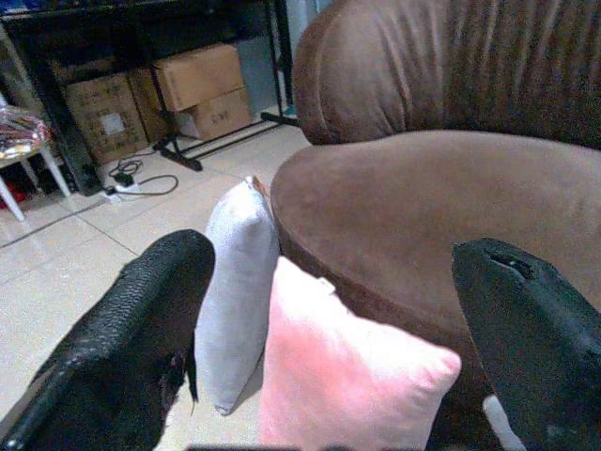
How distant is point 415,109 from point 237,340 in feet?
1.964

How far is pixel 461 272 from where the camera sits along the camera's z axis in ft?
0.319

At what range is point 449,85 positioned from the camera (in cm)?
78.9

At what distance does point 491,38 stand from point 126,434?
0.865 meters

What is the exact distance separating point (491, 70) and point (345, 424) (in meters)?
0.691

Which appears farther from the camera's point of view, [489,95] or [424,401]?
[489,95]

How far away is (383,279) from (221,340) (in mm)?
357

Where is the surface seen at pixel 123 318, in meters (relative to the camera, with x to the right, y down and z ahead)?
(-0.029, 0.015, 0.062)

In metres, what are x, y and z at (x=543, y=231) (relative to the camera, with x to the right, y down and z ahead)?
(0.286, 0.007, 0.450)

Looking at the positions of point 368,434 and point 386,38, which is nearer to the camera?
point 368,434

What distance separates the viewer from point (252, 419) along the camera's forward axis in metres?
0.718

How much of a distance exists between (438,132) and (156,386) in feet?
2.764

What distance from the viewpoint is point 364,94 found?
782mm

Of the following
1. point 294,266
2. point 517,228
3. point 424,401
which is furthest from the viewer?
point 294,266

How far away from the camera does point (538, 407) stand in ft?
0.223

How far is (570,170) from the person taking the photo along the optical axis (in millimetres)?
579

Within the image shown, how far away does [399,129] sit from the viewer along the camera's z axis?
83.9 cm

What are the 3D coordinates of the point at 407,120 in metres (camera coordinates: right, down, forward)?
(0.230, -0.229, 0.834)

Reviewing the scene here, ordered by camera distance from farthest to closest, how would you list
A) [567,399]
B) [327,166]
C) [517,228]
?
[327,166], [517,228], [567,399]

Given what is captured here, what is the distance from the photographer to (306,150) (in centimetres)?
81.0

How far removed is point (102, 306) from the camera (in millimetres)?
65

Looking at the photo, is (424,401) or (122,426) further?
(424,401)

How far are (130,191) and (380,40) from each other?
3.997 ft
